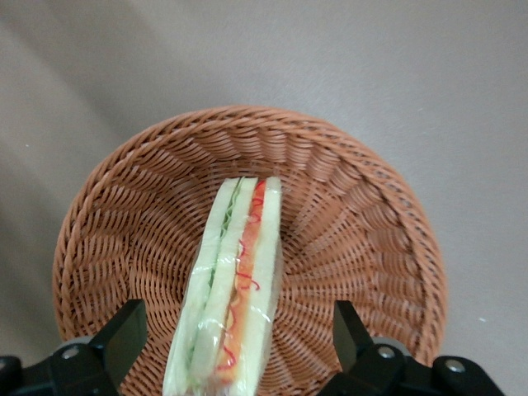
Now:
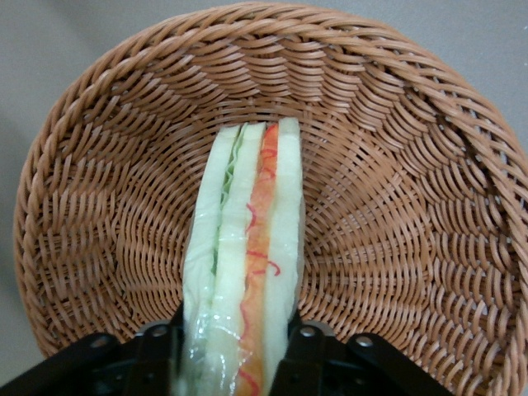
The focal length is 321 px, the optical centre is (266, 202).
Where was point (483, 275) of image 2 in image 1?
[404, 281]
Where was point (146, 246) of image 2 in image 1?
[155, 275]
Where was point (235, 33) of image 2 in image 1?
[224, 126]
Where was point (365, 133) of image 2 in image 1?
[318, 183]
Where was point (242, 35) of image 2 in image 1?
[229, 126]
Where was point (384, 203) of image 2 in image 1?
[334, 233]
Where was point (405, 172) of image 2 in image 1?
[348, 210]
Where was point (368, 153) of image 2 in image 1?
[321, 197]
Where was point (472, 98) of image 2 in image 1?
[382, 166]
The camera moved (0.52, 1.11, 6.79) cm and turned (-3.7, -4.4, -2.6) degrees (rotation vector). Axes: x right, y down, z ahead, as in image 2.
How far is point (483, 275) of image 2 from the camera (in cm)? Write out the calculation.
Same point in image 1: (404, 281)
Lens distortion: small
With the camera's turn undone = (404, 281) rotated by (3.7, 4.4, 2.6) degrees = (429, 269)
Shift in x = 429 - 483 = -54 px
Pixels from centre = 429 - 266 = 163 px
Depth = (focal length * move right - pixels from centre * move ahead) / shift = (321 * 0.52 - 163 * 6.79) / (-54) = (166.92 - 1106.77) / (-54) = -939.85 / (-54) = 17.4 cm
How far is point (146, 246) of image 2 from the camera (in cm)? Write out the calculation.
Same point in image 1: (155, 275)
Lens distortion: small
With the camera's turn undone = (155, 275) rotated by (3.7, 4.4, 2.6) degrees = (180, 248)
Shift in x = 180 - 146 = 34 px
Pixels from centre = 180 - 266 = -86 px
Depth = (focal length * move right - pixels from centre * move ahead) / shift = (321 * 0.52 - (-86) * 6.79) / 34 = (166.92 - (-583.94)) / 34 = 750.86 / 34 = 22.1 cm
